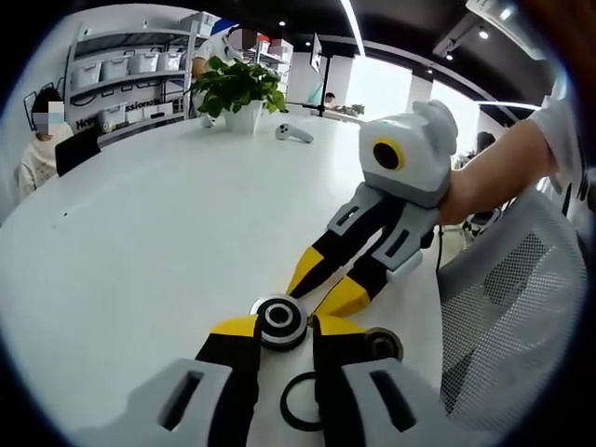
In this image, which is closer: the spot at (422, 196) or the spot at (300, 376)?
the spot at (300, 376)

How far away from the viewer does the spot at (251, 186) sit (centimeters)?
31.5 cm

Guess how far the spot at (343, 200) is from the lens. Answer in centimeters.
31.8 cm

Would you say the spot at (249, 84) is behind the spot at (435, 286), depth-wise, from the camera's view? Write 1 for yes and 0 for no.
1

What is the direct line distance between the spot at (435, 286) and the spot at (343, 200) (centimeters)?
19.7 cm

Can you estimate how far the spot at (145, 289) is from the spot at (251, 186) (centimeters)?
22.7 cm

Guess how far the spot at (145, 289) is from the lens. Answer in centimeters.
13.8 cm

